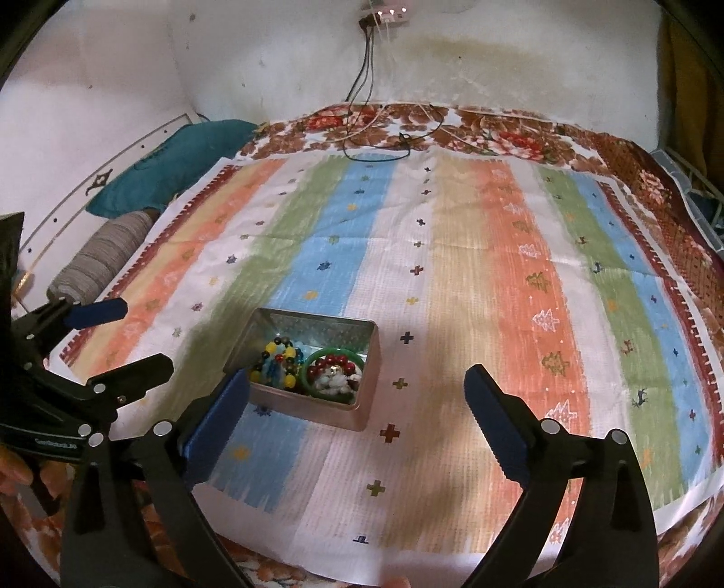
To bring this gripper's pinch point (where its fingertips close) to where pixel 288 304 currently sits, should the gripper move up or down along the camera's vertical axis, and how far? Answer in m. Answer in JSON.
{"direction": "up", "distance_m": 0.024}

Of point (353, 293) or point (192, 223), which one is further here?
point (192, 223)

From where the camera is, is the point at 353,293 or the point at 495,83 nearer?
the point at 353,293

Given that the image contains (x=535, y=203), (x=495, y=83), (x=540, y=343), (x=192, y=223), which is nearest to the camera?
(x=540, y=343)

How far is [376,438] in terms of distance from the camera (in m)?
0.248

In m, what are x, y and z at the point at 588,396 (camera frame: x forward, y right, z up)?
(0.229, 0.267, -0.118)

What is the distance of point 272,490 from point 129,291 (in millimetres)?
534

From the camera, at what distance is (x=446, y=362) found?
29.3 centimetres

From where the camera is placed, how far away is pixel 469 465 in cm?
21.2

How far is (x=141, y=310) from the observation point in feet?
1.348

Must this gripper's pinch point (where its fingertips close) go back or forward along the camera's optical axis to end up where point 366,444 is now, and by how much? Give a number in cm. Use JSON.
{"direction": "forward", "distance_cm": 11.4}

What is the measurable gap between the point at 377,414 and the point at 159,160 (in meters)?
1.026

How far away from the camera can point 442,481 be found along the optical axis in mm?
205

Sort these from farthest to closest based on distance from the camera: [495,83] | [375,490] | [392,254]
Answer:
1. [495,83]
2. [392,254]
3. [375,490]

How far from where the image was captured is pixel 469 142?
69.8 centimetres

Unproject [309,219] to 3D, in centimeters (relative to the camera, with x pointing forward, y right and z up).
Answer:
(52.6, -10.1, 15.1)

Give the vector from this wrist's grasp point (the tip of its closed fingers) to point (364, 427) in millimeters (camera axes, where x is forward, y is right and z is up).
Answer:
(128, 2, -95)

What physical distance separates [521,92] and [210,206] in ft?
3.577

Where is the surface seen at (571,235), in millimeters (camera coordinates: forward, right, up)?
(418, 406, 116)

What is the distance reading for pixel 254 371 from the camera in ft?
0.988

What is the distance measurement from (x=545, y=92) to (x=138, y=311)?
1342 millimetres

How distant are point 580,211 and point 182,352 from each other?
2.678ft

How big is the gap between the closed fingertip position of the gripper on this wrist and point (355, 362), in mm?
184

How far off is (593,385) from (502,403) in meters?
0.287

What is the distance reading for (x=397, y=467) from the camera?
221 mm

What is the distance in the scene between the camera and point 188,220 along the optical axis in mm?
618

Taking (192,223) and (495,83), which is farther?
(495,83)
